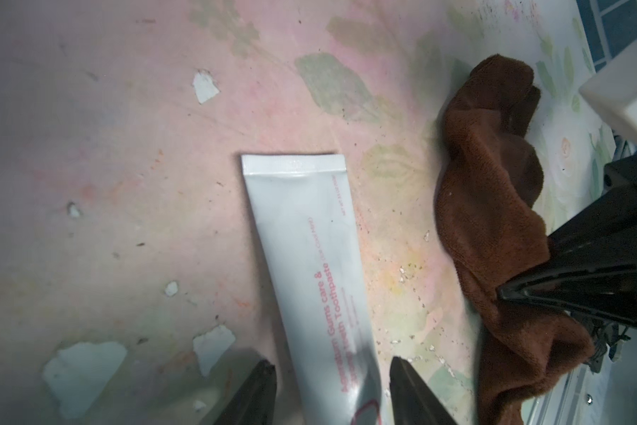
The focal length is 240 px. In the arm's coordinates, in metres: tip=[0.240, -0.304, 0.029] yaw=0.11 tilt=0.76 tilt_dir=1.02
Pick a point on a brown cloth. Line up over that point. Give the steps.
Brown cloth: at (492, 231)
Where the gripper would land: (321, 347)
Offset right in the picture ≈ 0.107 m
Offset up in the picture ≈ 0.050 m
Picture right, in the arm's axes = (cos(yaw), sin(yaw)) = (cos(0.11), sin(0.11)) = (0.994, 0.110)
Picture up, in the arm's axes = (-sin(yaw), cos(yaw)) = (-0.110, 0.994)
Move = offset right × picture right + offset up × picture up = 0.107 × (0.994, 0.110) + 0.050 × (-0.110, 0.994) = (0.101, 0.061) m
Goal = tip + move = (0.240, -0.304) + (0.101, 0.061) = (0.341, -0.243) m
Distance to move = √(0.101² + 0.061²) = 0.118 m
Lined up before moving (within 0.02 m)? 0.118 ≥ 0.02, so no
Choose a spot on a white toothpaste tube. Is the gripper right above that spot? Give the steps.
White toothpaste tube: at (298, 188)
Where the gripper would land: (321, 347)
Offset right in the picture ≈ -0.011 m
Offset up in the picture ≈ 0.066 m
Picture right, in the arm's axes = (cos(yaw), sin(yaw)) = (cos(0.11), sin(0.11)) = (0.994, 0.110)
Picture up, in the arm's axes = (-sin(yaw), cos(yaw)) = (-0.110, 0.994)
Move = offset right × picture right + offset up × picture up = -0.011 × (0.994, 0.110) + 0.066 × (-0.110, 0.994) = (-0.018, 0.064) m
Goal = tip + move = (0.240, -0.304) + (-0.018, 0.064) = (0.222, -0.240) m
Distance to move = √((-0.018)² + 0.064²) = 0.066 m
Lined up (within 0.02 m)? 0.066 ≥ 0.02, so no
